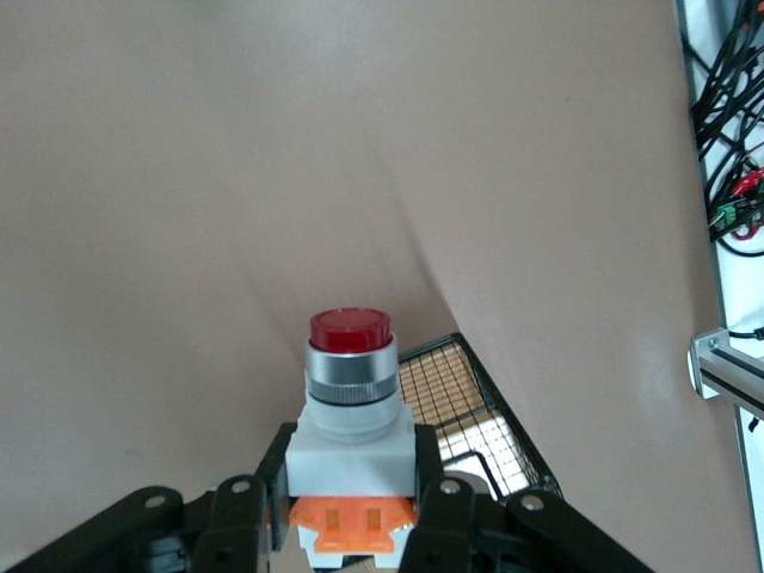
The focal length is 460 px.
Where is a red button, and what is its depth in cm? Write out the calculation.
Pixel: (340, 331)
Endpoints: (310, 330), (389, 330)
Apparent span = 389 − 310 = 79 px
Real span ≈ 2.3 cm
Depth = focal length × real span / apparent span = 460 × 2.3 / 79 = 13.4 cm
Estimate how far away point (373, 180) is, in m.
0.46
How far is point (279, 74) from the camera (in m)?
0.43
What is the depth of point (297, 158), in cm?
45.1
